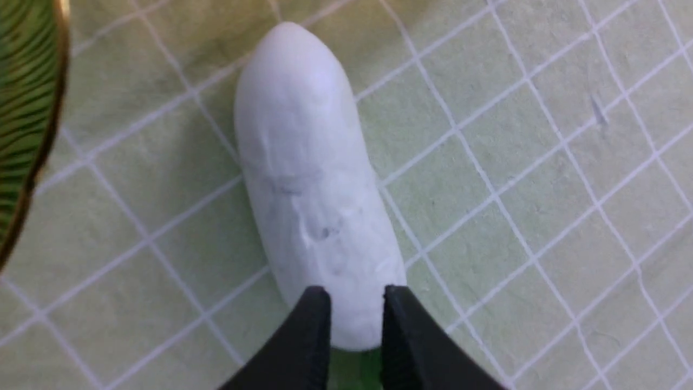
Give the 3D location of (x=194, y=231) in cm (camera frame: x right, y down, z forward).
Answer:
(-6.5, 1.3, 20.5)

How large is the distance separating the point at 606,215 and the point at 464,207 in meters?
0.085

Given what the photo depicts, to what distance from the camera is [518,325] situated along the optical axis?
25.2cm

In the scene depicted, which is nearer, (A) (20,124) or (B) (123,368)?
(A) (20,124)

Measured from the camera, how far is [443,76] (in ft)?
0.771

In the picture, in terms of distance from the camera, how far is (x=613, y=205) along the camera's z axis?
26.5 cm

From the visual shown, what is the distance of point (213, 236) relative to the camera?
0.207 metres

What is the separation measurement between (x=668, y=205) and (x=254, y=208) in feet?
0.768

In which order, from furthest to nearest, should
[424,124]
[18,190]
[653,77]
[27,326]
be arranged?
1. [653,77]
2. [424,124]
3. [27,326]
4. [18,190]

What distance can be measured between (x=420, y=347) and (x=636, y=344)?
242 millimetres

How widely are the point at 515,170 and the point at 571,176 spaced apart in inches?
1.34

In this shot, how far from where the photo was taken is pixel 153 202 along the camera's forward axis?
200 mm

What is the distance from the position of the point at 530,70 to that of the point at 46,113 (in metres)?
0.213

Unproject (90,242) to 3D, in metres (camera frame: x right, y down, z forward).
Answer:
(-0.102, 0.016, 0.194)

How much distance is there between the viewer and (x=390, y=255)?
0.181 m

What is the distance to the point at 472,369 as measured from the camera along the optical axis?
0.263 ft

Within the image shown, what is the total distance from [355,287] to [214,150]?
0.085 metres

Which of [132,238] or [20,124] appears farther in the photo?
[132,238]

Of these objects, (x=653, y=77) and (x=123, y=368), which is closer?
(x=123, y=368)

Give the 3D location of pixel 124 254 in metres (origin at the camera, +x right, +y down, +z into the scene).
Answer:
(-0.090, 0.021, 0.198)

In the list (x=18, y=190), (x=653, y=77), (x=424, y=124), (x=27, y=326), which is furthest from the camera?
(x=653, y=77)

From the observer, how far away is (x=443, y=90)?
0.772 ft

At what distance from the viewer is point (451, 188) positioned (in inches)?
9.39
